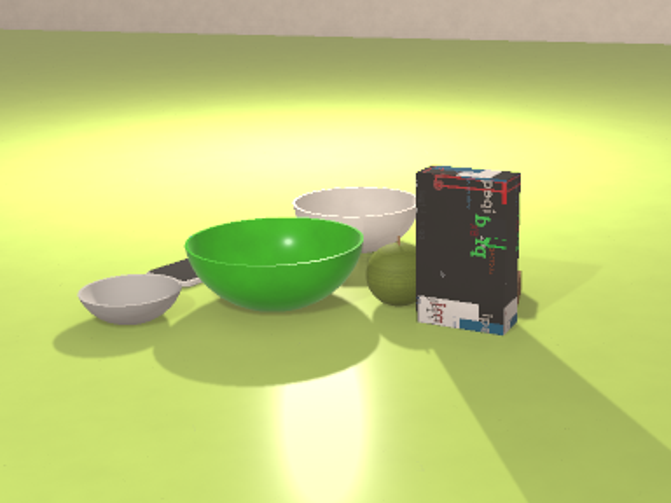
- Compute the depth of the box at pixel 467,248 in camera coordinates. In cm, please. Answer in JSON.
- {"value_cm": 97.7}
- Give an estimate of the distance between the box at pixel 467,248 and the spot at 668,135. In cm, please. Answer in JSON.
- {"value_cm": 122.2}
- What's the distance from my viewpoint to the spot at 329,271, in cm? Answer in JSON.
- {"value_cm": 102.7}
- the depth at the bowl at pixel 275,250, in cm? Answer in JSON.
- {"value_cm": 118.0}
